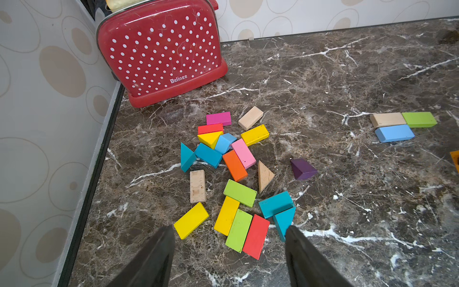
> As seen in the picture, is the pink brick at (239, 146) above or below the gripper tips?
above
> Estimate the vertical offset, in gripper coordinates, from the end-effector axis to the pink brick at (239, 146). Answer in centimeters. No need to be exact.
down: 8 cm
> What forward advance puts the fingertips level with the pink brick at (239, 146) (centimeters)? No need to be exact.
25 cm
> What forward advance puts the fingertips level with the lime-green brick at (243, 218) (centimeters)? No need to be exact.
14 cm
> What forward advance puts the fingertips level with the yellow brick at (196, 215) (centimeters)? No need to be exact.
15 cm
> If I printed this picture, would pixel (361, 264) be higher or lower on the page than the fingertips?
lower
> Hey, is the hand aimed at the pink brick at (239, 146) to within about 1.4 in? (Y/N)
N
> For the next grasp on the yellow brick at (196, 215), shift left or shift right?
left
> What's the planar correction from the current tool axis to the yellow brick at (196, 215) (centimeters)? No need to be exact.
left: 6 cm, down: 16 cm
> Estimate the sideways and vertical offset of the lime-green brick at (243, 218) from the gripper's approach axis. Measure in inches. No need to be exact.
right: 1 in, down: 6 in
